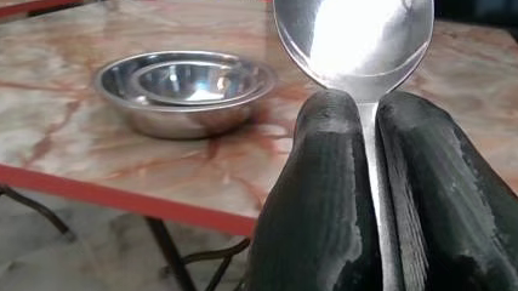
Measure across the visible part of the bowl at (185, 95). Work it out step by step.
Physical size ~ 14.5 cm
Edge pixels: (101, 95), (263, 95)
Size in pixels = 263 - 101 = 162 px
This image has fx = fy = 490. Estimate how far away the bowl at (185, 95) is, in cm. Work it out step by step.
Depth = focal length * physical size / size in pixels = 490 * 14.5 / 162 = 43.9 cm
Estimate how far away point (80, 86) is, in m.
0.569
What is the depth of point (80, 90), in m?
0.561
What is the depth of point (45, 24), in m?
0.860
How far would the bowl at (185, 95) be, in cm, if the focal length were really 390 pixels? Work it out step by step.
Depth = focal length * physical size / size in pixels = 390 * 14.5 / 162 = 34.9 cm
